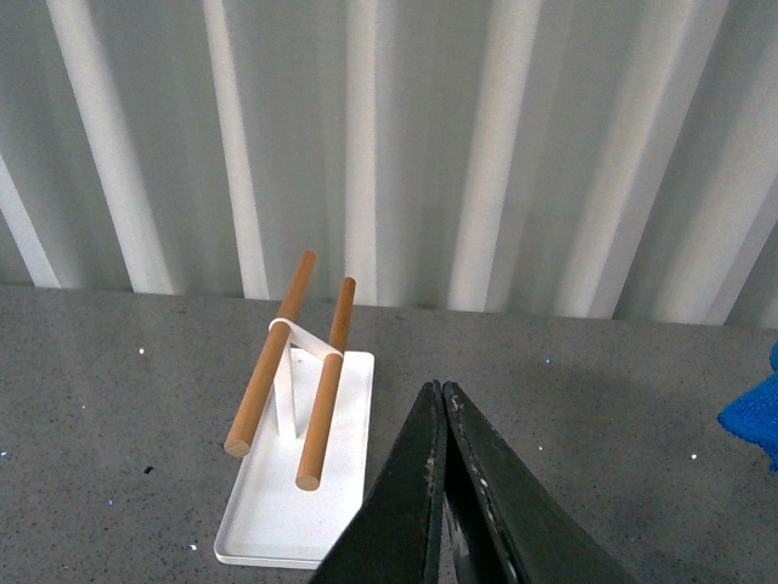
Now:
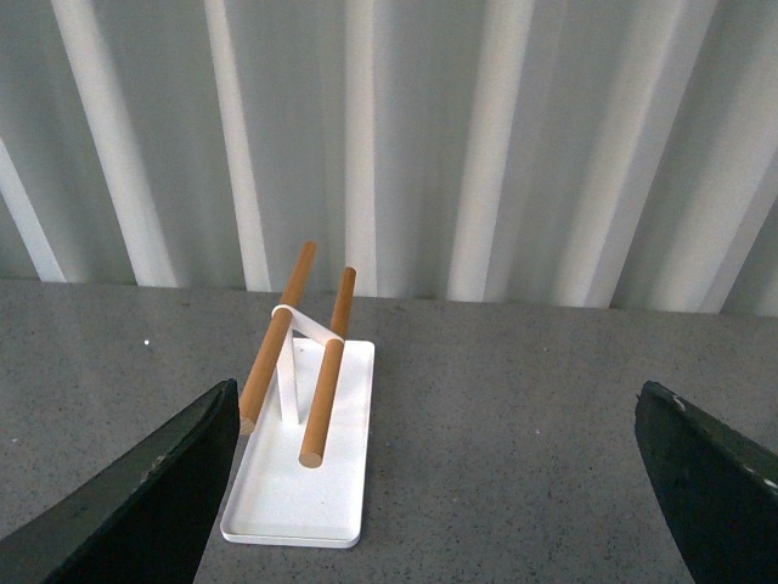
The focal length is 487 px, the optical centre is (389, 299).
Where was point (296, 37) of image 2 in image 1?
[296, 42]
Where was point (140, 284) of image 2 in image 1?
[136, 290]
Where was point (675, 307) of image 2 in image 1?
[679, 318]
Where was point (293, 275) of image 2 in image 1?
[291, 287]
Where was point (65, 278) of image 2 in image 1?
[59, 283]
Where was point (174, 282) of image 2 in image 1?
[170, 289]
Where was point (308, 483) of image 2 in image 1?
[305, 502]
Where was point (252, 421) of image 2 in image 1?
[247, 443]
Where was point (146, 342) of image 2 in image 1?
[141, 351]
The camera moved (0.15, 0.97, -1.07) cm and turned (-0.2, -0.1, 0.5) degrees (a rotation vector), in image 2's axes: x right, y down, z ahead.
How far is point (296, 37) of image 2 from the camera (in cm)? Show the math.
In image 1: (296, 42)
Lens distortion: small
Without the rotation = (296, 42) rotated by (0.2, 0.1, -0.5) degrees = (294, 41)
Parallax in y = 41 - 37 = 4 px, too small to triangulate
Depth by eye ≈ 52.9 cm
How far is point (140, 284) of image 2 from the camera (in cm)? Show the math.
In image 1: (136, 290)
Lens distortion: small
Without the rotation = (136, 290) rotated by (0.2, 0.1, -0.5) degrees = (137, 291)
Parallax in y = 291 - 284 = 7 px, too small to triangulate
Depth by eye ≈ 69.0 cm
